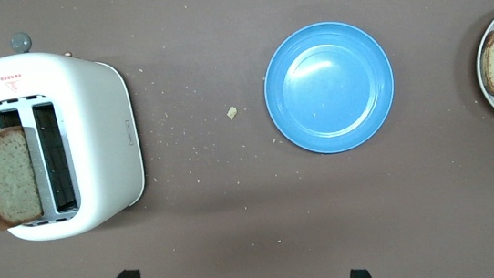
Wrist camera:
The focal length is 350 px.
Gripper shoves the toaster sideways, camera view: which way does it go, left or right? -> Left.
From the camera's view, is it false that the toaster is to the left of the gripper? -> No.
